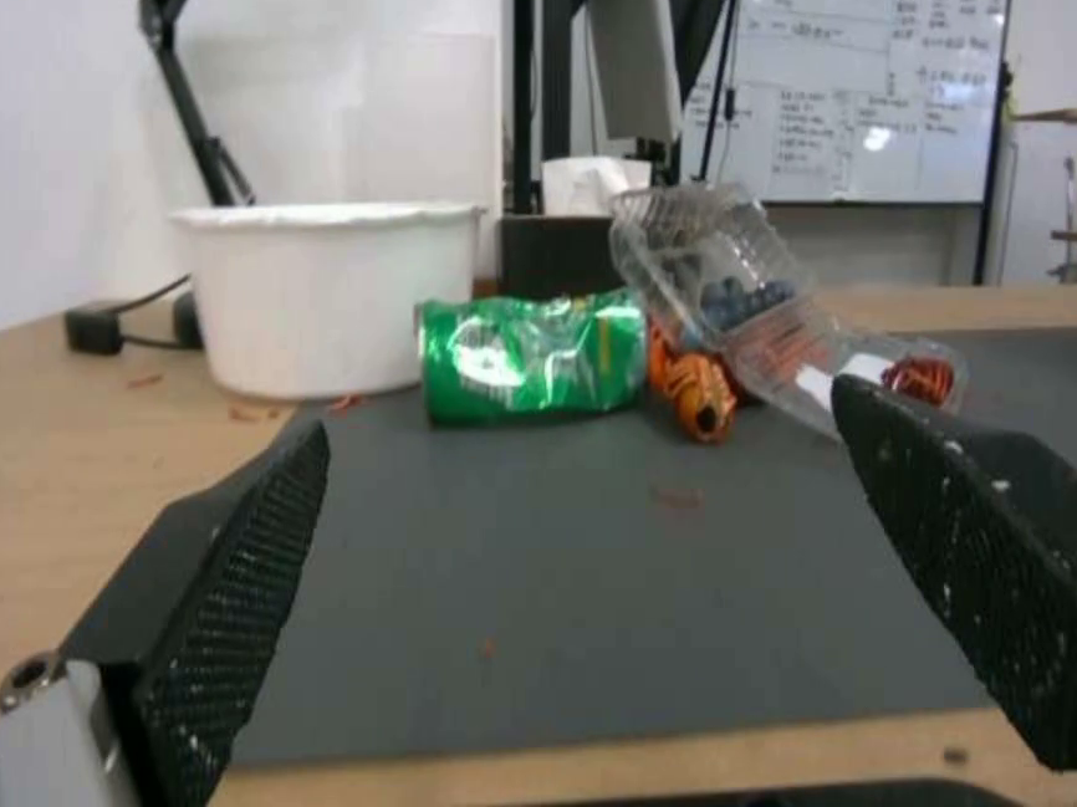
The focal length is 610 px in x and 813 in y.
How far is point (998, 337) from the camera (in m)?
0.56
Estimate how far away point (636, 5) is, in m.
1.28
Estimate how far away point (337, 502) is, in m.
0.27
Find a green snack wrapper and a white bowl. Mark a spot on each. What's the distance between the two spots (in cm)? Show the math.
Green snack wrapper: at (526, 356), depth: about 34.9 cm
White bowl: at (327, 290), depth: about 36.9 cm
Gap in the image plane: about 12.5 cm
Depth gap = 36.9 - 34.9 = 2.0 cm
Total distance = sqrt(gap in the image plane^2 + depth gap^2) = sqrt(12.5^2 + 2.0^2) = 12.7 cm
